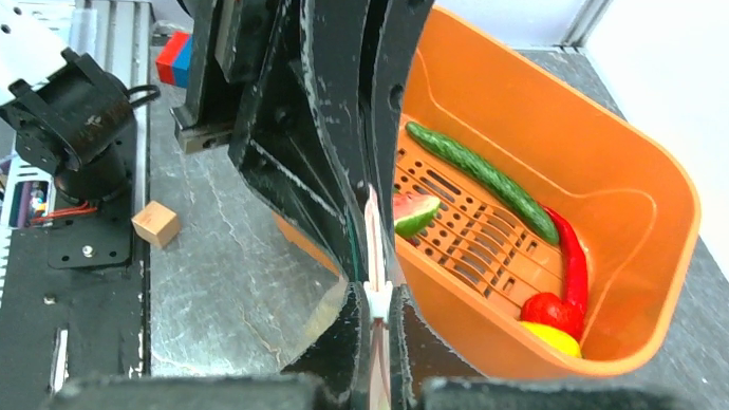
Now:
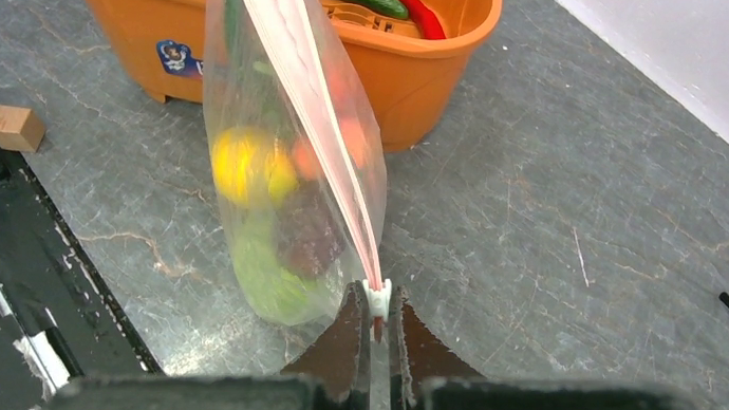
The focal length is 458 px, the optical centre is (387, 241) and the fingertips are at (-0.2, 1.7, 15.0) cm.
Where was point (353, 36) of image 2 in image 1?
[490, 320]
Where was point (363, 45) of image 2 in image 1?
[502, 334]
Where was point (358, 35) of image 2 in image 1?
[498, 320]
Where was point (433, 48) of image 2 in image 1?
[572, 367]
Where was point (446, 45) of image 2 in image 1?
[587, 369]
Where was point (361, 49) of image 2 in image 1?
[499, 336]
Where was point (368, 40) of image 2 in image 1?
[507, 332]
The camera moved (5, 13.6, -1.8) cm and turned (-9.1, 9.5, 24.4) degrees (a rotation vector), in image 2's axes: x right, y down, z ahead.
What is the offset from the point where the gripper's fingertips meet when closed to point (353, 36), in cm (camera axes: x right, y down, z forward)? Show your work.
In image 1: (490, 320)
Lens distortion: small
Corrected for the turn = (490, 320) rotated by (9.1, -9.5, -24.4) degrees = (421, 215)
Disparity in y = 215 - 36 = 179 px
Pixels from centre = 215 - 241 = -26 px
Depth = (focal length × move down - pixels from centre × move ahead) / disparity = (458 × 13.6 - (-26) × (-1.8)) / 179 = (6228.8 - 46.8) / 179 = 6182 / 179 = 34.5 cm
Right of the camera = (x - centre x) × depth / focal length = (353 - 387) × 34.5 / 458 = -2.6 cm
Down from the camera = (y - centre y) × depth / focal length = (36 - 241) × 34.5 / 458 = -15.4 cm
Offset = (right, down, depth) - fingertips = (-2.6, -15.4, 34.5) - (-0.2, 1.7, 15.0) = (-2.4, -17.1, 19.5) cm
Would the fingertips close on that exact spot? no
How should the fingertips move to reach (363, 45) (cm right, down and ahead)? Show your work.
In image 1: (502, 334)
Lens distortion: small
Corrected for the turn = (502, 334) rotated by (9.1, -9.5, -24.4) degrees = (437, 223)
Disparity in y = 223 - 45 = 178 px
Pixels from centre = 223 - 241 = -18 px
Depth = (focal length × move down - pixels from centre × move ahead) / disparity = (458 × 13.6 - (-18) × (-1.8)) / 178 = (6228.8 - 32.4) / 178 = 6196.4 / 178 = 34.8 cm
Right of the camera = (x - centre x) × depth / focal length = (363 - 387) × 34.8 / 458 = -1.8 cm
Down from the camera = (y - centre y) × depth / focal length = (45 - 241) × 34.8 / 458 = -14.9 cm
Offset = (right, down, depth) - fingertips = (-1.8, -14.9, 34.8) - (-0.2, 1.7, 15.0) = (-1.6, -16.6, 19.8) cm
Would the fingertips close on that exact spot? no
